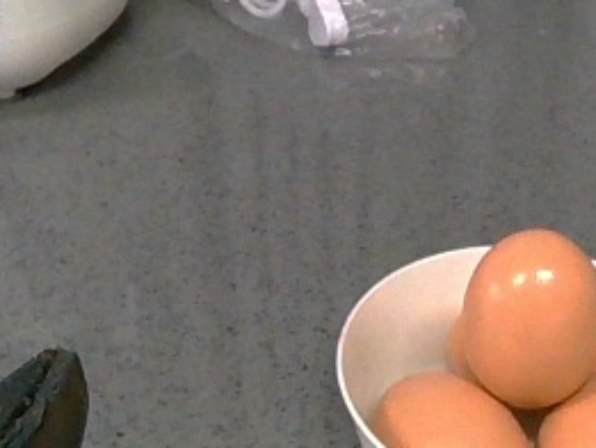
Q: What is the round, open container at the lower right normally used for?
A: It is a bowl, normally used for holding or serving food.
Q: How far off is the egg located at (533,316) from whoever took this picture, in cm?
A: 25.7 cm.
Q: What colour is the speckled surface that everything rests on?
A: Grey
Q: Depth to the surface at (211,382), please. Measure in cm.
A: 34.3 cm.
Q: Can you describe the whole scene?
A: A white bowl holding several brown eggs sits at the lower right of a speckled grey surface. At the top are a rounded white object on the left and a clear plastic bag with white items inside near the middle. Part of a dark gripper finger shows at the lower left.
